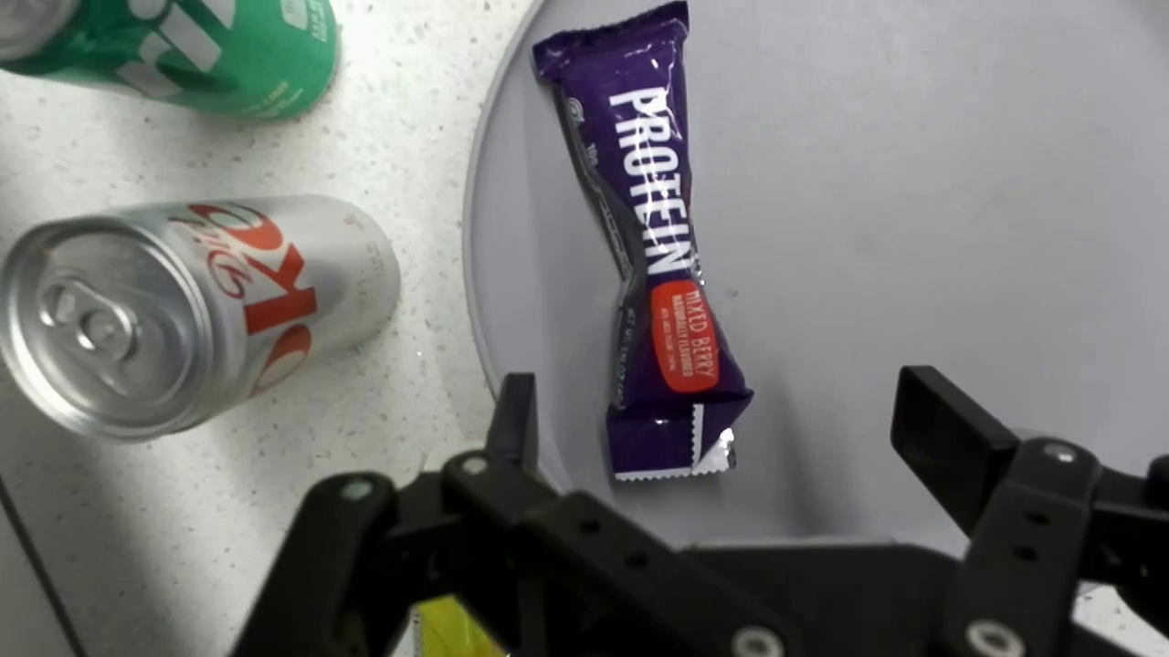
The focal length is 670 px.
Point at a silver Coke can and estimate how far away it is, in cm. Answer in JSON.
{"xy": [301, 273], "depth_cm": 18.3}
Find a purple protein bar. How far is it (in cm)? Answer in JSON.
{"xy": [653, 200], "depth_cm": 19.9}
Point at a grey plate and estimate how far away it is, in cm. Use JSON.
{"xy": [914, 228], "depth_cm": 21.8}
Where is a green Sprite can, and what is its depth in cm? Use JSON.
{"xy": [266, 55], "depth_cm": 19.5}
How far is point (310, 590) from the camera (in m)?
0.083
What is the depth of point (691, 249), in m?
0.202
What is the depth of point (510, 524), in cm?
9.5
